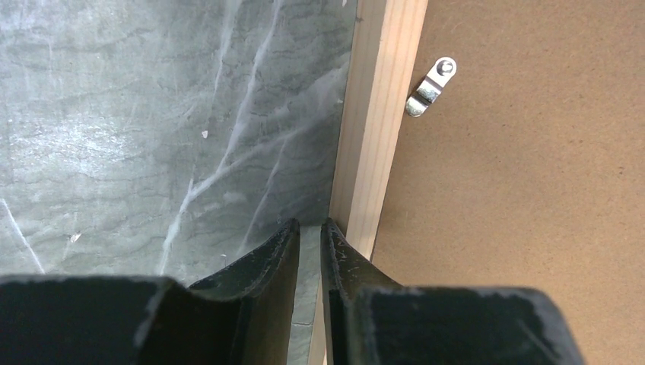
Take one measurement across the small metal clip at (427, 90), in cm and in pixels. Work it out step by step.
Physical size ≈ 2.7 cm
Opposite edges: (410, 114), (452, 59)
Apparent size = √((452 - 410)² + (114 - 59)²) = 69 px
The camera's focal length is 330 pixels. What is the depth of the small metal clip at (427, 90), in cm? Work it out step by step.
Depth = focal length · physical size / apparent size = 330 · 2.7 / 69 = 12.9 cm
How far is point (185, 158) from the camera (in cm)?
12.0
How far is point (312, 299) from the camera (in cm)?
18.2
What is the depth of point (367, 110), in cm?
11.6
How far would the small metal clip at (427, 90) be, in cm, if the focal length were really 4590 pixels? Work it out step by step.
Depth = focal length · physical size / apparent size = 4590 · 2.7 / 69 = 179.6 cm
